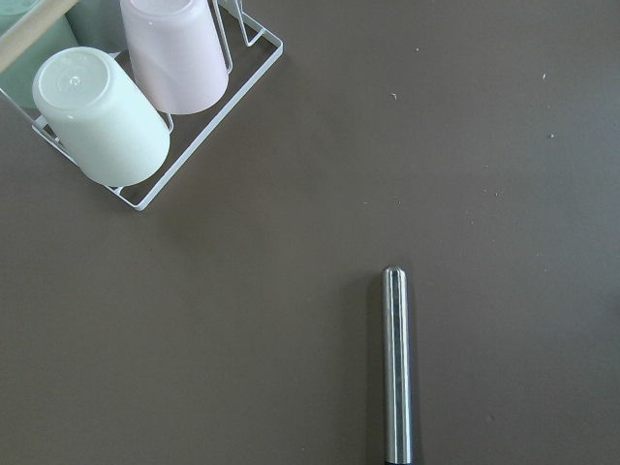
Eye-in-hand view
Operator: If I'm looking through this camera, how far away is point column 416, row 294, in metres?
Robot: 0.442m.
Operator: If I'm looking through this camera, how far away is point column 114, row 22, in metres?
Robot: 0.350m.
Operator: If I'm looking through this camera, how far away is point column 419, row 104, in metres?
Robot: 0.484m.
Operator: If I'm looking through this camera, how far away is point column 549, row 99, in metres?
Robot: 0.499m.
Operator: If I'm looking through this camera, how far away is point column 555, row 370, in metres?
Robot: 0.438m.
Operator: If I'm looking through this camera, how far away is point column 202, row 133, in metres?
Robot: 0.449m.
